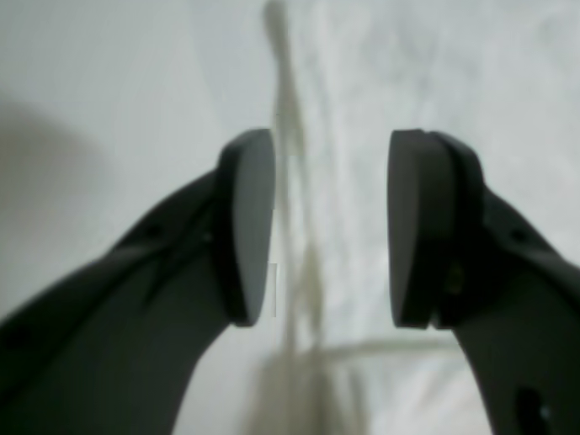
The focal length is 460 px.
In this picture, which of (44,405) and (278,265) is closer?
(44,405)

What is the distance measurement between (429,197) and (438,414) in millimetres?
152

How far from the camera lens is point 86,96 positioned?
19.7 cm

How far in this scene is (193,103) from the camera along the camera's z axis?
198 millimetres

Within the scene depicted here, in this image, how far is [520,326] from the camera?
0.07m

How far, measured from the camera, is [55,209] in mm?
196

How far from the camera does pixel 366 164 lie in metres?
0.20

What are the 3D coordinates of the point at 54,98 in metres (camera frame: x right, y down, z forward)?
(-0.096, -0.050, 0.197)

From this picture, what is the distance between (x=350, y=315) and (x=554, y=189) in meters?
0.11

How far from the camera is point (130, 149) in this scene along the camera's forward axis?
0.647 ft

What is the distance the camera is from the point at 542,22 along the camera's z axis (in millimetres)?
207

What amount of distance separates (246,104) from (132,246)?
0.13 m

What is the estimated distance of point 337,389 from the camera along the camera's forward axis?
0.20 m

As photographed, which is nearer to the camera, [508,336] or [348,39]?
[508,336]

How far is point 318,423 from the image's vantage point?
198 mm

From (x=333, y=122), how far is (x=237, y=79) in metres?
0.04

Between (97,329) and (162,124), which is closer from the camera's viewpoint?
(97,329)

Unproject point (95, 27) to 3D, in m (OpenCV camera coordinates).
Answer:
(-0.081, -0.081, 0.198)

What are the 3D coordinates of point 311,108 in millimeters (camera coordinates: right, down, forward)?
(10, -48, 200)

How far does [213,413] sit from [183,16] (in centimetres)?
16.9

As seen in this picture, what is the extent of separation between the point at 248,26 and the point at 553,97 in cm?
14.8
